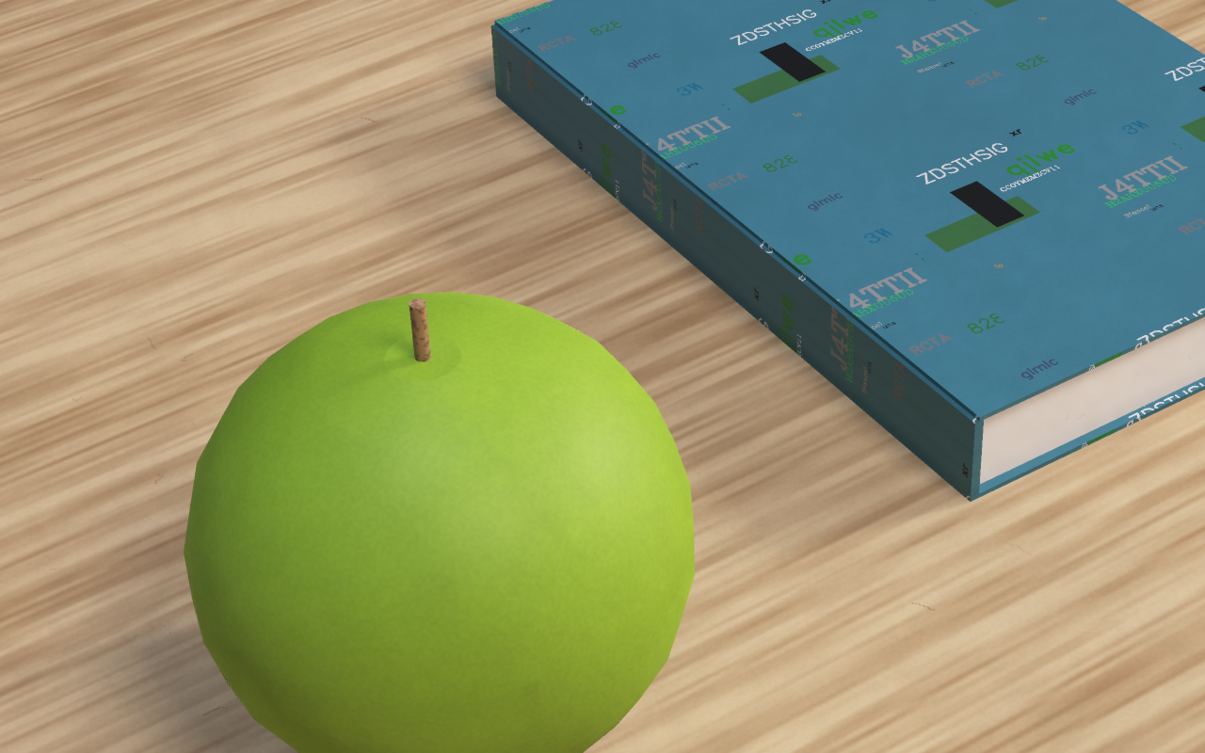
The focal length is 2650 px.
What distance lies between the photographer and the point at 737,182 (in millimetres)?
535

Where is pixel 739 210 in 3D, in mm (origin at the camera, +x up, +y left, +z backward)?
(33, -27, -527)

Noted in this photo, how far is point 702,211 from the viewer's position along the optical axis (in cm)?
53.4

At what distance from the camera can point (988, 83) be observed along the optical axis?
1.837 ft

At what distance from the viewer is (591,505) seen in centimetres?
39.4

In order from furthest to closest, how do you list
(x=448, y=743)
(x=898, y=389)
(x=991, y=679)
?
(x=898, y=389) → (x=991, y=679) → (x=448, y=743)

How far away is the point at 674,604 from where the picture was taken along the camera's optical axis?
0.412 metres

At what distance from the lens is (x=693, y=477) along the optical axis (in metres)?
0.493

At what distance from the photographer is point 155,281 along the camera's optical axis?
0.549 meters

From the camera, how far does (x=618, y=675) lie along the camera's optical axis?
0.404 m

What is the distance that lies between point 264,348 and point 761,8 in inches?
5.53

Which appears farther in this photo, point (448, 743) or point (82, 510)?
point (82, 510)

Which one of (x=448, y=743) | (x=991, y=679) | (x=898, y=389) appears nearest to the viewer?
(x=448, y=743)

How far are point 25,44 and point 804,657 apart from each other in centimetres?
27.3

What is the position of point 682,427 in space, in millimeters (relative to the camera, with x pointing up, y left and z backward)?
(-10, -15, -505)

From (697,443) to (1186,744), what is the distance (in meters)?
0.113

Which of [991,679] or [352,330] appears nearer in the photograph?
[352,330]

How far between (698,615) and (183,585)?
93 millimetres

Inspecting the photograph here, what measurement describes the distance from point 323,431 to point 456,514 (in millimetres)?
25

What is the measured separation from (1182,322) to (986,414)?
4.7cm

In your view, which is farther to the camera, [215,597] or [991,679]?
[991,679]

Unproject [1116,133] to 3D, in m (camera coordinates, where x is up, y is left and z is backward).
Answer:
(0.050, -0.106, -0.543)

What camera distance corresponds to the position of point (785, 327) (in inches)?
20.53
